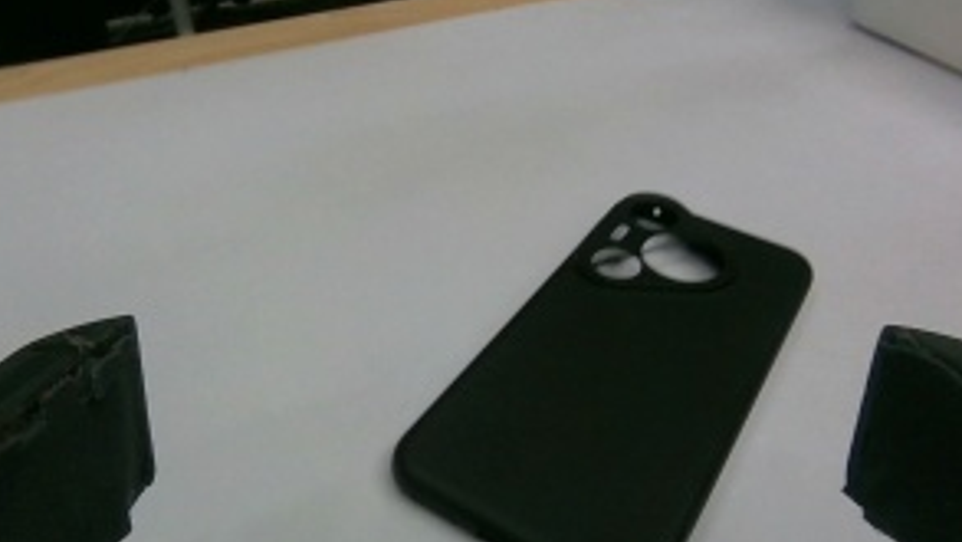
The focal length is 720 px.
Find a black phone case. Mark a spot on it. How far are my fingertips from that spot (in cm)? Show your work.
Where the fingertips would meet: pixel (494, 370), depth ≈ 11.4 cm
Black phone case: pixel (609, 405), depth ≈ 20.7 cm
Ahead = object depth - fingertip depth = 20.7 - 11.4 = 9.3 cm
Right of the fingertips ≈ 4.1 cm
Down from the fingertips ≈ 1.6 cm
Distance = √(ahead² + right² + down²) = √(9.3² + 4.1² + 1.6²) = 10.3 cm
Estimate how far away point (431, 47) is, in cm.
41.4
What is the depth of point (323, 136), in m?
0.338
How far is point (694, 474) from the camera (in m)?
0.191
